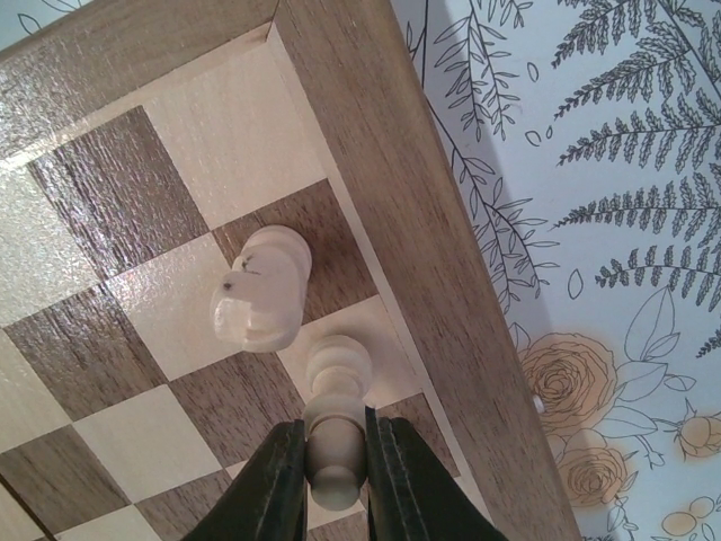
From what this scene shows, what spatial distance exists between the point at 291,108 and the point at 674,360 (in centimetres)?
14.2

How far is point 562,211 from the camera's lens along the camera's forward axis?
0.140m

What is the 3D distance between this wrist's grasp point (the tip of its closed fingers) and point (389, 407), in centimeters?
3.6

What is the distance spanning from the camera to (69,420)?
12.5cm

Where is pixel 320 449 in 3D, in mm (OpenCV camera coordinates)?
(-7, 31, 83)

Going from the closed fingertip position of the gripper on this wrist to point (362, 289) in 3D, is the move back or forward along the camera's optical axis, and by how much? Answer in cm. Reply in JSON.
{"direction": "forward", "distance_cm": 2.3}

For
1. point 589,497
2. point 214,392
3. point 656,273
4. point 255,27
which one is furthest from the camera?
point 589,497

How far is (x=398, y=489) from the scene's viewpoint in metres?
0.066

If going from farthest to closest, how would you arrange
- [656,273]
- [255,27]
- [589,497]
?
1. [589,497]
2. [656,273]
3. [255,27]

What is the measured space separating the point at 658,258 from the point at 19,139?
170mm

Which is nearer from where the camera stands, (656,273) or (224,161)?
(224,161)

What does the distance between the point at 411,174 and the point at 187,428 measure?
0.089m

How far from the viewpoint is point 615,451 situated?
16.9 centimetres

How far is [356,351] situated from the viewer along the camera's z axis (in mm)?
117

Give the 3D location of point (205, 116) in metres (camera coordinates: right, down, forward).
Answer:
(-0.033, -0.033, 0.102)

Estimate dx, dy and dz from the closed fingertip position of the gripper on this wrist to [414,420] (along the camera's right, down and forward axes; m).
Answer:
(0.017, 0.006, 0.036)

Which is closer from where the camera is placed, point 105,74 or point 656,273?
point 105,74

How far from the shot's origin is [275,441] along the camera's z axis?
80mm

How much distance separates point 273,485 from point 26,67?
0.097m

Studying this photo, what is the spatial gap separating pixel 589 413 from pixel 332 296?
10.3cm

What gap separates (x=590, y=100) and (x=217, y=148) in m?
0.097

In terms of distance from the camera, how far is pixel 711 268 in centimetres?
14.8

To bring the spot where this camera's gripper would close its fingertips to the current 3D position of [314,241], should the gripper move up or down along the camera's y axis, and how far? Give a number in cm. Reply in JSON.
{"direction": "up", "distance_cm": 4.1}

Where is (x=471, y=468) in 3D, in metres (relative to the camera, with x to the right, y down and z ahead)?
(0.031, 0.056, 0.137)

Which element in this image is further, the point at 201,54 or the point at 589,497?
the point at 589,497

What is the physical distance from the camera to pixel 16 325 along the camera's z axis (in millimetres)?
115

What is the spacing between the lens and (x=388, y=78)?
10.2 centimetres
